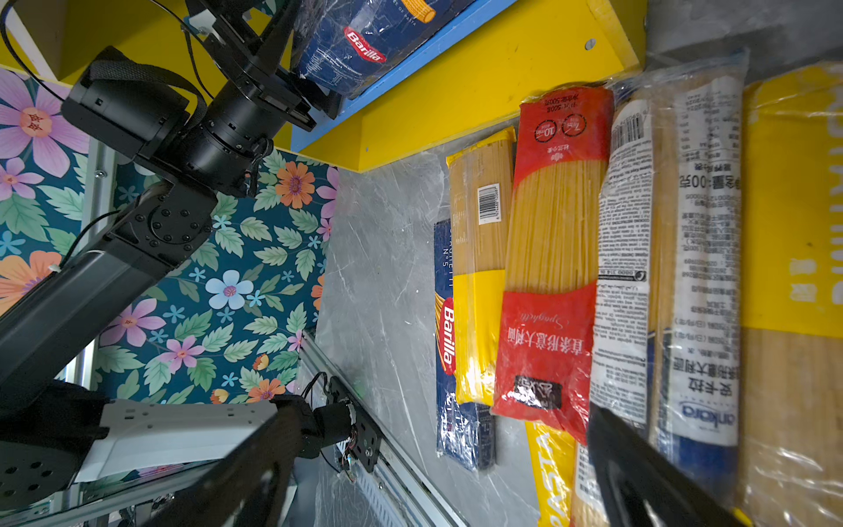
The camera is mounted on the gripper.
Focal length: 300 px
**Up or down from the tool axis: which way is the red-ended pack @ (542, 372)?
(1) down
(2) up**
(1)

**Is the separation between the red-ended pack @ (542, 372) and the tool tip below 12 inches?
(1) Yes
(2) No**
(1)

